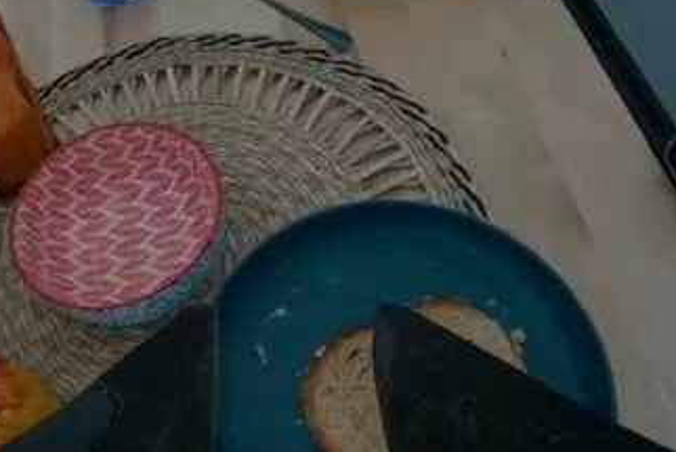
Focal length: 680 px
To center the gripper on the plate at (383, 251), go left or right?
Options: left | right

right

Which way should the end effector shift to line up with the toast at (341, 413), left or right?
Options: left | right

right

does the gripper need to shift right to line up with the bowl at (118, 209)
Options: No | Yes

No

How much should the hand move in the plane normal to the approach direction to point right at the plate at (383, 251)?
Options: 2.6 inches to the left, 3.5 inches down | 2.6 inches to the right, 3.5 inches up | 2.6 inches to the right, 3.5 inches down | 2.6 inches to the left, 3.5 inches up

2.6 inches to the right, 3.5 inches down

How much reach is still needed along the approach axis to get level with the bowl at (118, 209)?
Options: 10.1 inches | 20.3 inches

10.1 inches

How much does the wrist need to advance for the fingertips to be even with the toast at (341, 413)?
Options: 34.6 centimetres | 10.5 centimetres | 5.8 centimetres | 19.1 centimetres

19.1 centimetres

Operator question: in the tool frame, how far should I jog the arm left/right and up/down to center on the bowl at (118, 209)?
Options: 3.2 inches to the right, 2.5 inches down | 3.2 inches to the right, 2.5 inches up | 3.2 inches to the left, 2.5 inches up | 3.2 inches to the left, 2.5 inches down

3.2 inches to the left, 2.5 inches down

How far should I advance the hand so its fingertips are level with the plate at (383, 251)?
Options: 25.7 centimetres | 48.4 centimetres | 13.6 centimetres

25.7 centimetres

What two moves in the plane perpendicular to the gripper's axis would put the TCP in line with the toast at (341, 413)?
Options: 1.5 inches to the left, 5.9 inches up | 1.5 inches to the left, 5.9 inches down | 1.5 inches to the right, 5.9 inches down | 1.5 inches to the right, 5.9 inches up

1.5 inches to the right, 5.9 inches down

